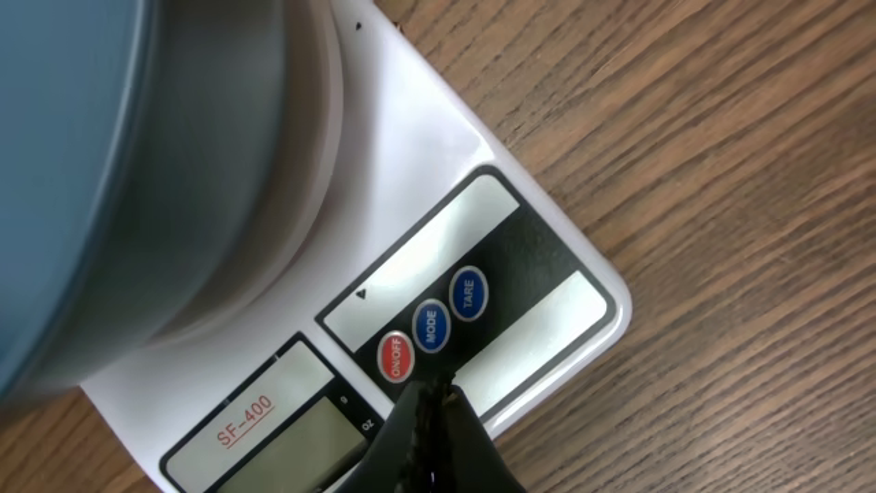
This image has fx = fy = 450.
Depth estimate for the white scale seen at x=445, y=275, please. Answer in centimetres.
12.6 centimetres, roughly.
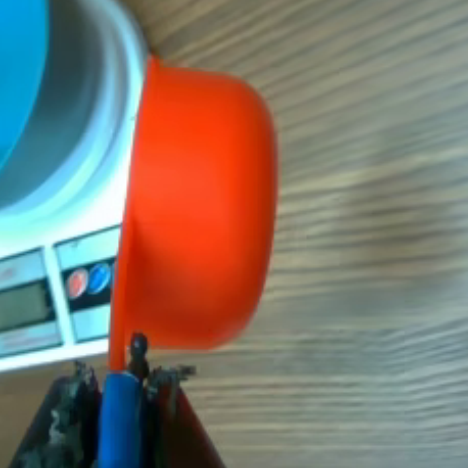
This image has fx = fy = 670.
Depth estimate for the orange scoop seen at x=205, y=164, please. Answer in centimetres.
12.0 centimetres, roughly.
